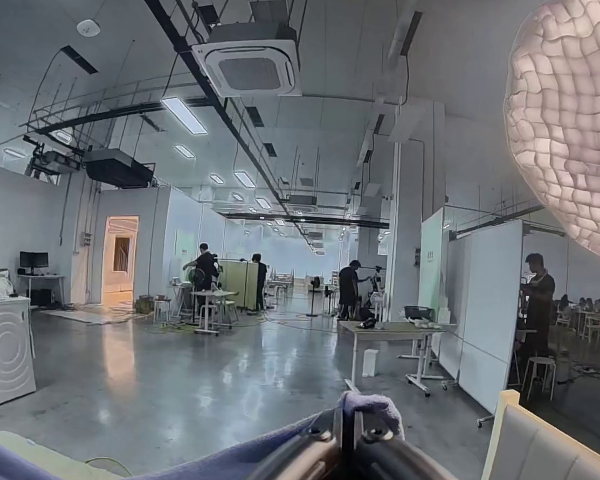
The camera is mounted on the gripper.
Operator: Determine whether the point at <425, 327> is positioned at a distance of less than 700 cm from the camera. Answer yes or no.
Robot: Yes.
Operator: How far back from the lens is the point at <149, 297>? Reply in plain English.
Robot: The estimated depth of the point at <149, 297> from the camera is 645.6 cm.
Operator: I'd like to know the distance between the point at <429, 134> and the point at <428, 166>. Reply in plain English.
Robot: The segment joining the point at <429, 134> and the point at <428, 166> has a length of 74.8 cm.
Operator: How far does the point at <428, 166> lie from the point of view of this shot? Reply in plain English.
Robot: The point at <428, 166> appears at a camera distance of 592.7 cm.
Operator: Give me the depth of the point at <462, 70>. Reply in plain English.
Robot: The point at <462, 70> sits 444.4 cm from the camera.
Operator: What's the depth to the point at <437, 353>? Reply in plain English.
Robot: Looking through the camera, the point at <437, 353> is about 388.9 cm away.
